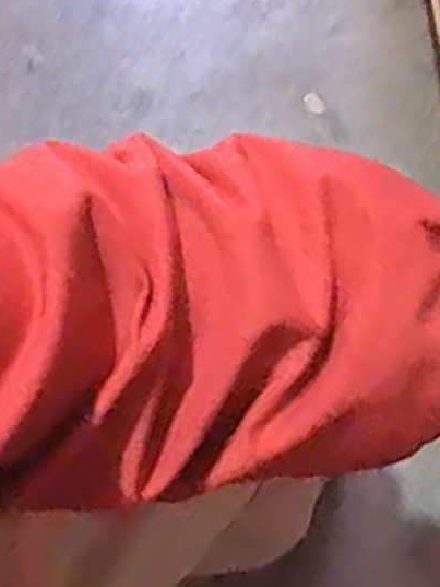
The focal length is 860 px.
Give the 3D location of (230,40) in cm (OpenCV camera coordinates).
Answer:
(1.2, -26.6, 88.2)

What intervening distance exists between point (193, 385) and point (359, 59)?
2.353 ft

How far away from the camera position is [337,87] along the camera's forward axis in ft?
2.912

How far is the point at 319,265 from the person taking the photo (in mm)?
271

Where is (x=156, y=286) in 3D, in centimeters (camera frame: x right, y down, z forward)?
(-1.7, -0.2, 23.7)

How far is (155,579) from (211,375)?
0.167 m

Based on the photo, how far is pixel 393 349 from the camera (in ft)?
0.881

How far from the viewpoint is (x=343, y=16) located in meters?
0.915

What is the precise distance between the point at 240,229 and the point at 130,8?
71.2cm

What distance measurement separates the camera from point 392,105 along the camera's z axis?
88.5 centimetres

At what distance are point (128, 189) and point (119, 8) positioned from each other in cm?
72.1

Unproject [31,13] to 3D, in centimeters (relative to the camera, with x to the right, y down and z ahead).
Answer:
(-20.8, -30.7, 91.3)

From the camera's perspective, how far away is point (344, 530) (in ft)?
2.447

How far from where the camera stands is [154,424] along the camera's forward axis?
10.30 inches

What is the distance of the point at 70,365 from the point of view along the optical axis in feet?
0.803

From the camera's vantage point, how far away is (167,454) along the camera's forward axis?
263mm
